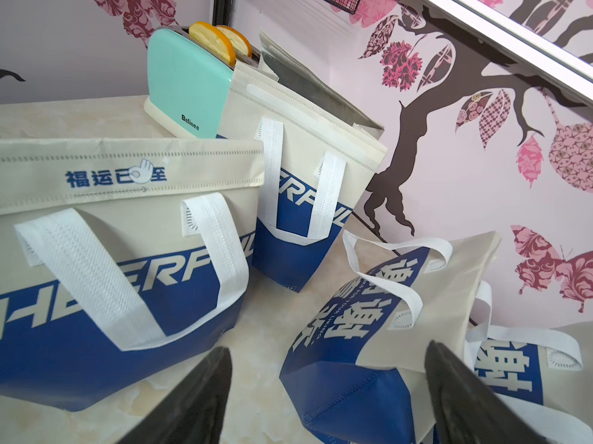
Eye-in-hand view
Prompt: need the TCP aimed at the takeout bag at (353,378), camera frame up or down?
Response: Go down.

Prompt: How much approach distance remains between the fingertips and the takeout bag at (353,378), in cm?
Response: Around 9.2 cm to go.

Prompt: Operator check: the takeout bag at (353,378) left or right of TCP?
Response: Right, as far as I can tell.

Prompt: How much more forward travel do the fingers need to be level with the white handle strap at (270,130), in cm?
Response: The white handle strap at (270,130) is 24.1 cm ahead.

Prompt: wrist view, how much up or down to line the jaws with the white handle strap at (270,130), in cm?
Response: Nudge it 4.0 cm up.

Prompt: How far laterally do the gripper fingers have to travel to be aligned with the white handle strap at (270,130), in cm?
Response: About 6.9 cm left.

